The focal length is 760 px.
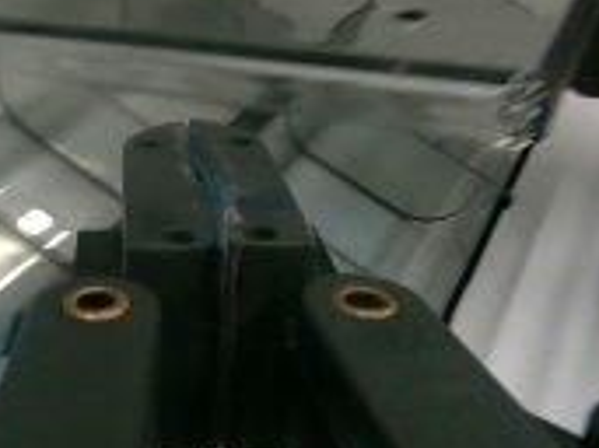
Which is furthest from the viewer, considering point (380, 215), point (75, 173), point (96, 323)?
point (380, 215)

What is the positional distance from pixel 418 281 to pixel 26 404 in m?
0.16

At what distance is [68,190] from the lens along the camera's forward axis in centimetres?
18.5

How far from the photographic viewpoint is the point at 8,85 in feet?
0.66

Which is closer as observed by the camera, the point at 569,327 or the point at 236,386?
the point at 236,386

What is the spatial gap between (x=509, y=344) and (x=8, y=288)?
132mm

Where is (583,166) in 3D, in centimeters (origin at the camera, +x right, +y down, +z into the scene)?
(9.9, -2.0, 29.7)

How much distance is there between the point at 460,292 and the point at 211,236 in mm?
140

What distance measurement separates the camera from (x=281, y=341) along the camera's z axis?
0.09m

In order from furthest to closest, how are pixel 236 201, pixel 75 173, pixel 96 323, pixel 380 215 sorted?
pixel 380 215
pixel 75 173
pixel 236 201
pixel 96 323

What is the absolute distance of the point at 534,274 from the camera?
0.24 m

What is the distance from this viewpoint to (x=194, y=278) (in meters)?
0.09

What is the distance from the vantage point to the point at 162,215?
90mm

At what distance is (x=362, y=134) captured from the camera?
0.25 meters

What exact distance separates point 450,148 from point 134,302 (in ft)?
0.66

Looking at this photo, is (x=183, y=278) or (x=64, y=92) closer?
(x=183, y=278)

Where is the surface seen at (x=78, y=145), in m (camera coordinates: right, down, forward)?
(-0.059, -0.021, 0.197)

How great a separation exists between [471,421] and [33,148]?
15.3 centimetres

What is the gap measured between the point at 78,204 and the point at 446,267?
0.10 metres

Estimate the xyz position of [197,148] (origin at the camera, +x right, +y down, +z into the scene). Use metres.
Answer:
(-0.015, -0.011, 0.107)

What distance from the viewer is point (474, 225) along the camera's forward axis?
0.24 m

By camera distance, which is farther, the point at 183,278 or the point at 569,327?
the point at 569,327

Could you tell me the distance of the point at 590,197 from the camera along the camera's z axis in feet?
0.93
